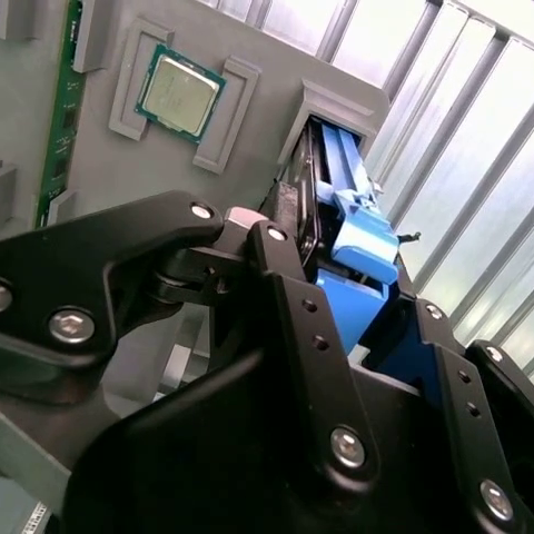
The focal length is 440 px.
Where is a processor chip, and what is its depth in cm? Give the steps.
Location: (181, 91)
Endpoints: (146, 77), (212, 110)
Span in the image = sqrt((212 - 146)^2 + (110 - 77)^2) = 74 px
Physical span: about 3.7 cm
Distance = focal length * physical span / span in the image = 440 * 3.7 / 74 = 22.0 cm
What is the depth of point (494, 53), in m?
0.230
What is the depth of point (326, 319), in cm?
8.8
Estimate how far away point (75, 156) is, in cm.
25.5
